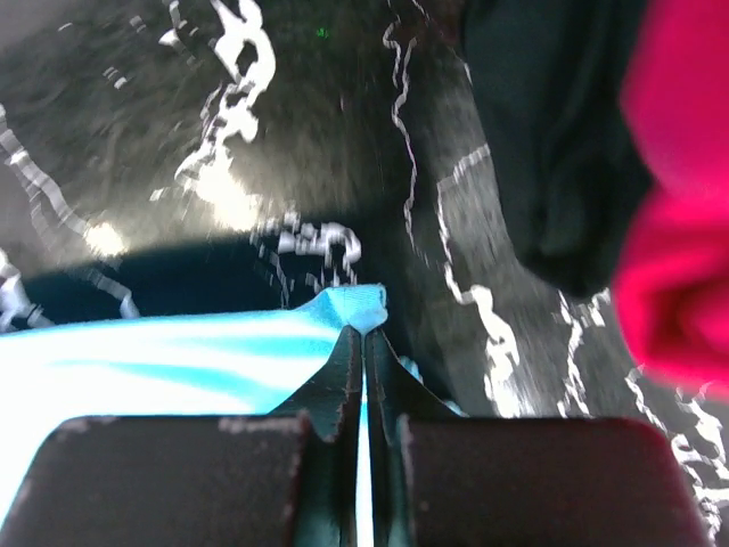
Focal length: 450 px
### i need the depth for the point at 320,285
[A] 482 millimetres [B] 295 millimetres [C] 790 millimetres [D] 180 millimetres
D

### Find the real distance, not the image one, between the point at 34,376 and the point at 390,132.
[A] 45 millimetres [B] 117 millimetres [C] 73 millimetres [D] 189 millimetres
D

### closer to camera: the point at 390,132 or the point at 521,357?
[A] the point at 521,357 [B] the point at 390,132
B

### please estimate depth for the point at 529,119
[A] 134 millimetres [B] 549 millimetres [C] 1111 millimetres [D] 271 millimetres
A

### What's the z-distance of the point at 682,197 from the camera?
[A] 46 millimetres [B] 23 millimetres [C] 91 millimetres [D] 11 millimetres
C

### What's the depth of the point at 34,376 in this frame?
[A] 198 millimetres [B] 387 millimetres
A

